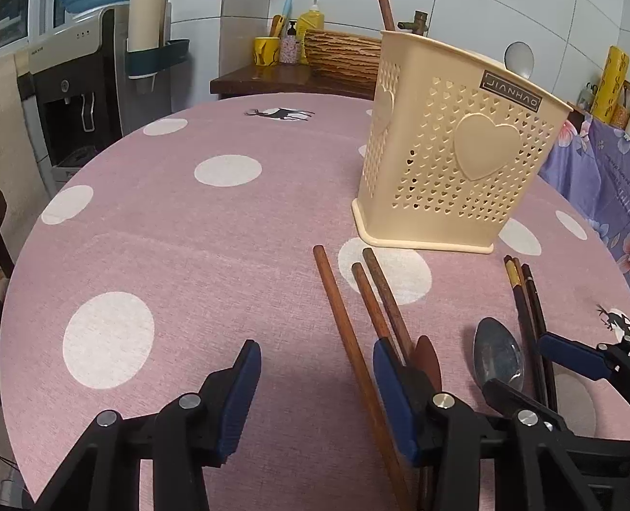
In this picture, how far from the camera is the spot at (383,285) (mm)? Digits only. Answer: 190
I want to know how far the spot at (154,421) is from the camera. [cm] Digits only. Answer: 6.5
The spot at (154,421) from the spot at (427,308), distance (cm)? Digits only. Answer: 17.2
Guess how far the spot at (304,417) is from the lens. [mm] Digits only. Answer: 129
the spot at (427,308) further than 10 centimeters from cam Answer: yes
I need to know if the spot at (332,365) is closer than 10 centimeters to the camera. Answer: no
